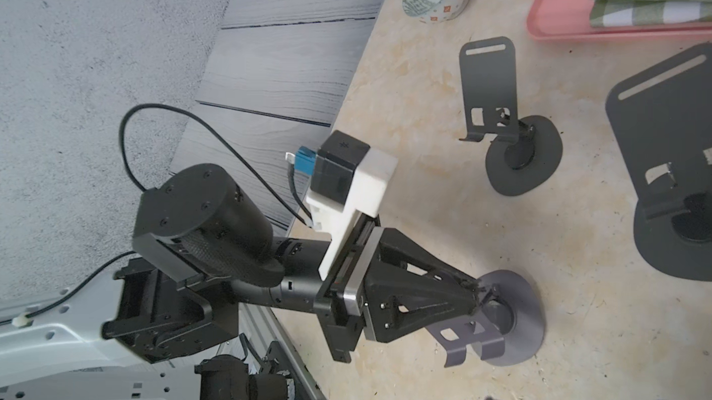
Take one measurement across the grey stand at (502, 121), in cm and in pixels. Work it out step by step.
True size ≈ 14.6 cm
Edge pixels: (463, 45), (536, 186)
Size in pixels = sqrt((536 - 463)^2 + (186 - 45)^2) = 159 px
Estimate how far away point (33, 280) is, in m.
0.533
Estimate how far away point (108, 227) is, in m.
0.568
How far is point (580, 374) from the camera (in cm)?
27.4
